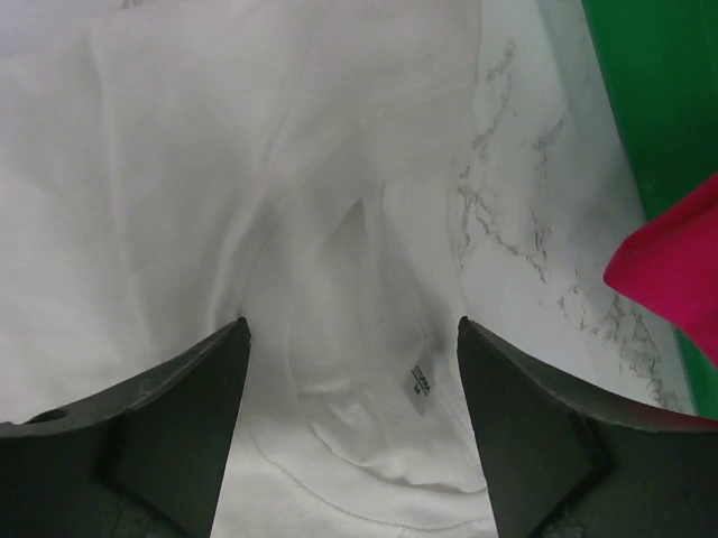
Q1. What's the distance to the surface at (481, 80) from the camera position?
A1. approx. 159 mm

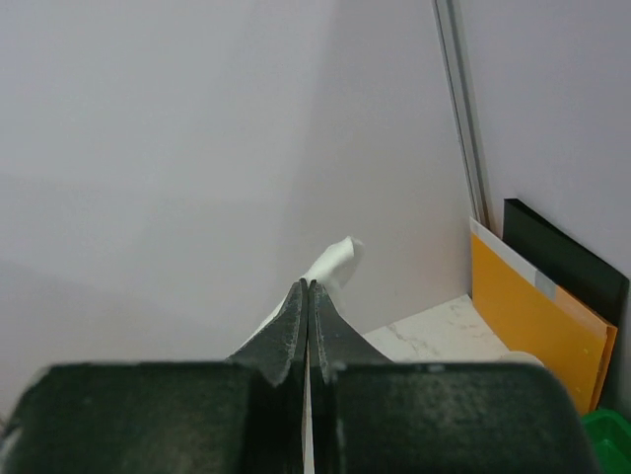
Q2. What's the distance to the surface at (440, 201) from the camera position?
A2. approx. 770 mm

